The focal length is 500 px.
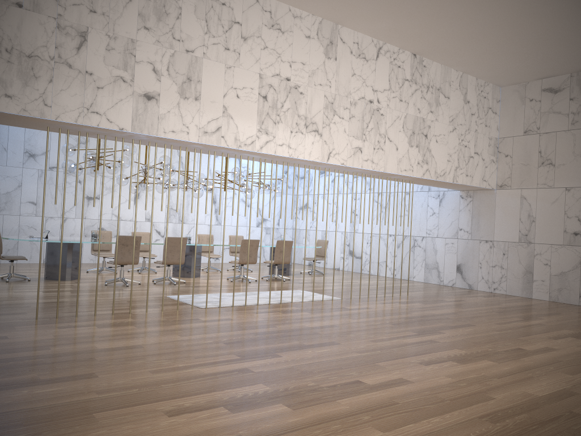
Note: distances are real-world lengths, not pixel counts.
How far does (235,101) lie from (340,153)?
2296 millimetres

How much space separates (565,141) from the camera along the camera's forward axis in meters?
11.0

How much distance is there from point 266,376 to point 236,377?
0.27 metres

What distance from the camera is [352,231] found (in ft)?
52.8

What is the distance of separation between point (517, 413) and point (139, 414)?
2824mm

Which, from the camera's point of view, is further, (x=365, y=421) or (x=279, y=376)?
(x=279, y=376)

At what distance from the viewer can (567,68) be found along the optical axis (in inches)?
422

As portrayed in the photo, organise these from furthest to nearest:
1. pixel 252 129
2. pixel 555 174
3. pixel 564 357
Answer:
pixel 555 174
pixel 252 129
pixel 564 357

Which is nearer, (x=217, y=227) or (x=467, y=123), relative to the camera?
(x=467, y=123)

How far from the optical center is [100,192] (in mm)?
14354

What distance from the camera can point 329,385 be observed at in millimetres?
4333

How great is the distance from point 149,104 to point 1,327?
3.34 m

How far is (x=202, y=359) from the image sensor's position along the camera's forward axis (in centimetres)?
494

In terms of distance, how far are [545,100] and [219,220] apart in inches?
397

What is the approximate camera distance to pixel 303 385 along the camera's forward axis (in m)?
4.28

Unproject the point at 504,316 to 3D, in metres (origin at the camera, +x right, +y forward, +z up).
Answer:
(3.66, 8.60, -1.68)

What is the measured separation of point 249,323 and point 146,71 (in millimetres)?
3721

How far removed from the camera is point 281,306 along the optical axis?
27.5ft

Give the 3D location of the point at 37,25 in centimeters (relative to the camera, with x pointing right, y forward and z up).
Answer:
(-305, 606, 231)

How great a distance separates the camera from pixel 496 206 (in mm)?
12205

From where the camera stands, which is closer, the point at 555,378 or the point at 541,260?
the point at 555,378

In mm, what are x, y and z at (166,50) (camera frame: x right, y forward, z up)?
(-1740, 7061, 2345)

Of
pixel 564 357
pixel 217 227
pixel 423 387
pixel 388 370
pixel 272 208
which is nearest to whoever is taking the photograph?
pixel 423 387
